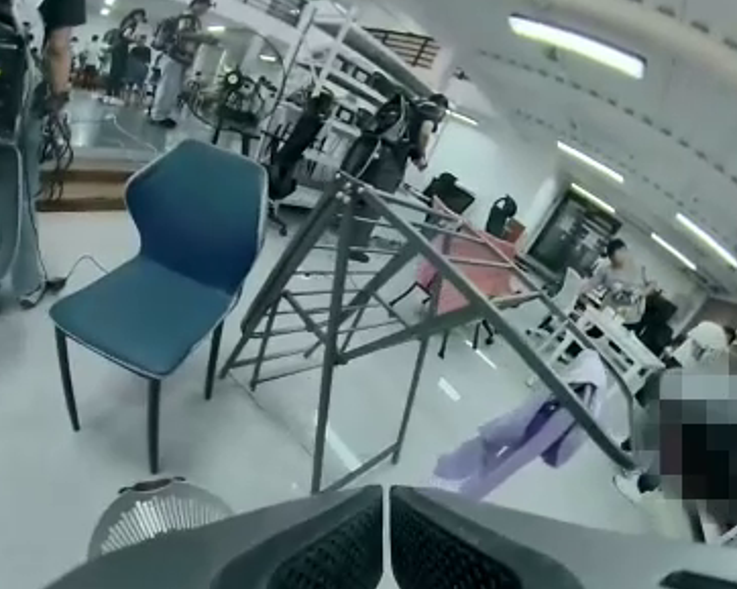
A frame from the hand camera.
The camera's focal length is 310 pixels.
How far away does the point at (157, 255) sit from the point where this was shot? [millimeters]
864 millimeters.
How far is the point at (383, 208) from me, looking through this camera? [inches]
21.3 inches.
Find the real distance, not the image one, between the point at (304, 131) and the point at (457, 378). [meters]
2.033 meters.
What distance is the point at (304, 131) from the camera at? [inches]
84.4 inches.
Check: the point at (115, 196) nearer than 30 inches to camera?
No.
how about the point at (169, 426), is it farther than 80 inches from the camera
No.
